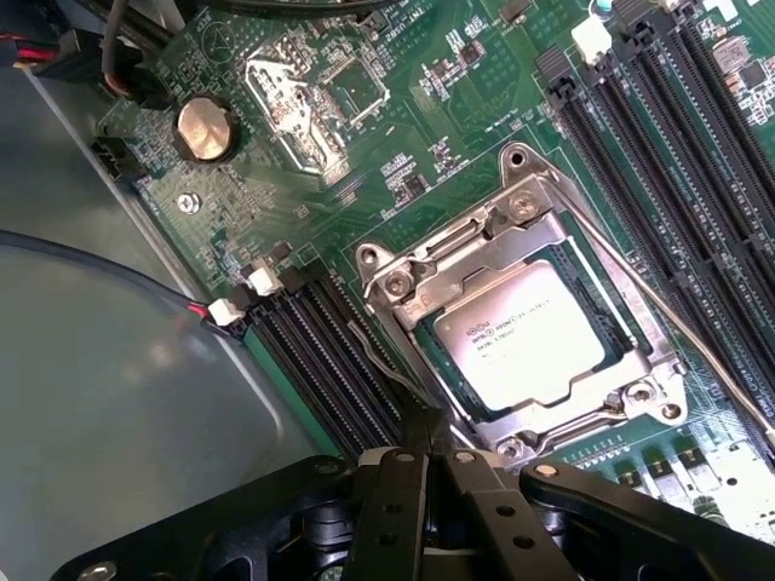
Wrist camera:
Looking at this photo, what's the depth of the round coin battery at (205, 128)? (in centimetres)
16 cm
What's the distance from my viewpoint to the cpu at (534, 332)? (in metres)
0.15 m
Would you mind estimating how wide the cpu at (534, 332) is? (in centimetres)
4 cm
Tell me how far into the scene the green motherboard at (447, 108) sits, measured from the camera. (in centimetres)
14 cm
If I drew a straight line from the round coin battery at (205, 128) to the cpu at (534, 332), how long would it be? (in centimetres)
13 cm
